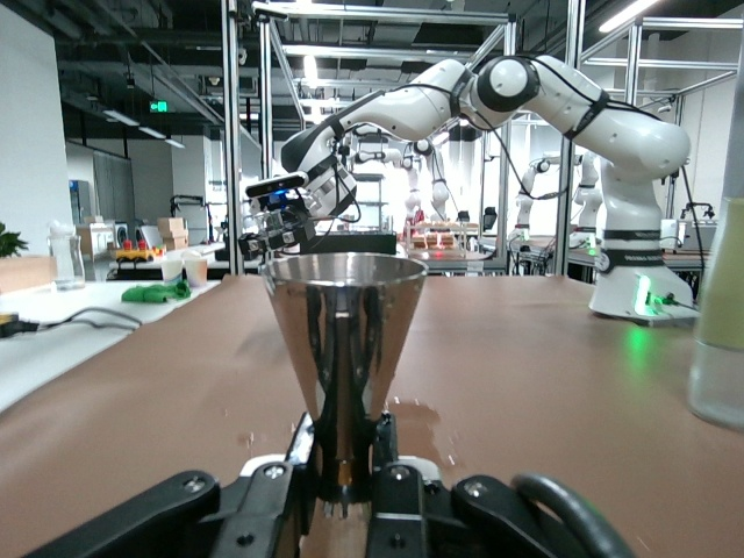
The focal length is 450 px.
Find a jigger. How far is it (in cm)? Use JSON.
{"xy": [344, 307], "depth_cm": 11.2}
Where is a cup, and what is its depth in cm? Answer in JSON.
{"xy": [194, 266], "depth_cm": 145.6}
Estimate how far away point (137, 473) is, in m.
0.375
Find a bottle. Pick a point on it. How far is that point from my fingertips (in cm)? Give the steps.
Where the fingertips would meet: pixel (347, 454), depth ~ 16.4 cm
Bottle: pixel (716, 374), depth ~ 46.8 cm
Forward = object depth - fingertip depth = 46.8 - 16.4 = 30.4 cm
Right of the fingertips ~ 36.8 cm
Down from the fingertips ~ 3.3 cm
Straight-line distance = sqrt(forward**2 + right**2 + down**2) = sqrt(30.4**2 + 36.8**2 + 3.3**2) = 47.8 cm
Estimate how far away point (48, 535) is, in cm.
30.2
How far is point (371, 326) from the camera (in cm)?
11.5
